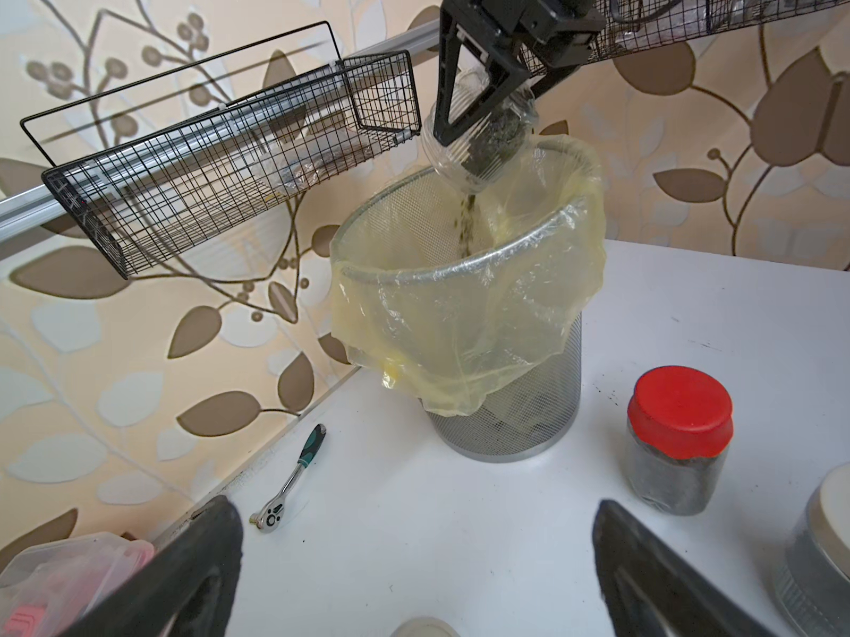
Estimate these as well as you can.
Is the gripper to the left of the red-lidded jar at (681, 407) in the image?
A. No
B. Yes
B
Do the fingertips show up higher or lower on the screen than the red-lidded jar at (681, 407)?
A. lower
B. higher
A
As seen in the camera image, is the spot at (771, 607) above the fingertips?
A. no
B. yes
A
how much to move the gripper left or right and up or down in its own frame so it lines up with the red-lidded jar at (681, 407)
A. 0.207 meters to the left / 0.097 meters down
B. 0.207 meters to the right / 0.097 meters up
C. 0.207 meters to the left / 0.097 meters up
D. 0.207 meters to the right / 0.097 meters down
D
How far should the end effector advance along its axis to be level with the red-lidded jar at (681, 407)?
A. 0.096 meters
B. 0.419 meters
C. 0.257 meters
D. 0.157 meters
D
